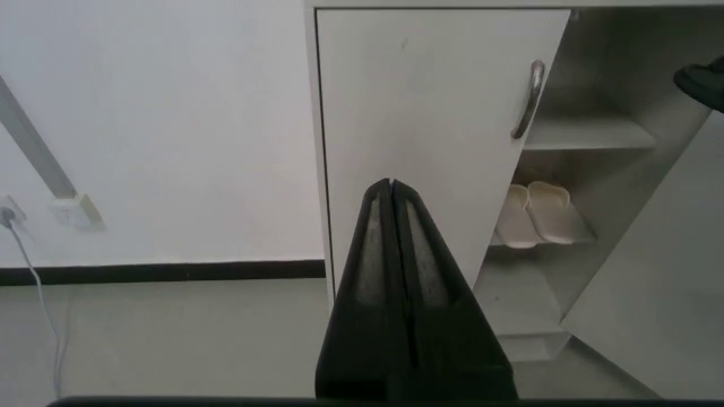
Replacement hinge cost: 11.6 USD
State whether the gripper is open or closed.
The gripper is closed.
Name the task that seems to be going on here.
opening or closing a cabinet door
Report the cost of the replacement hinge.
11.6 USD
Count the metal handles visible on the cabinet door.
one
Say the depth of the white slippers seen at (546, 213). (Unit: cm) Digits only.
73.5
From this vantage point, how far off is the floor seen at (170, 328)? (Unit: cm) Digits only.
94.4
